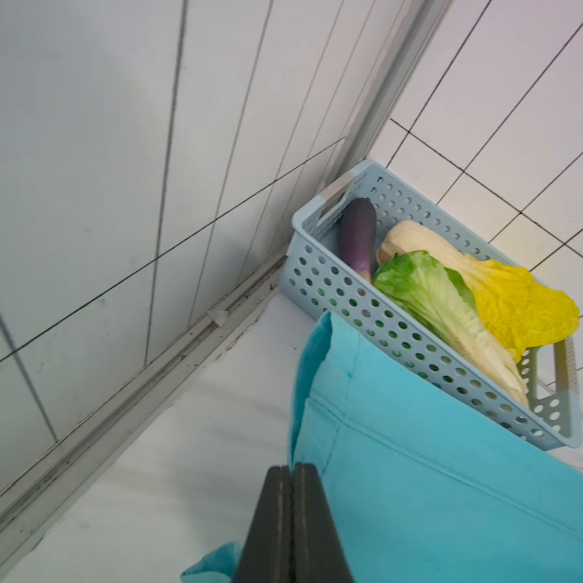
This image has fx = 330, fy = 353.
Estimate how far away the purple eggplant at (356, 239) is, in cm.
38.2
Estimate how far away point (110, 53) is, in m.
0.105
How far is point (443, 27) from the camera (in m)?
0.343
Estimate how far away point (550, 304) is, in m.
0.323
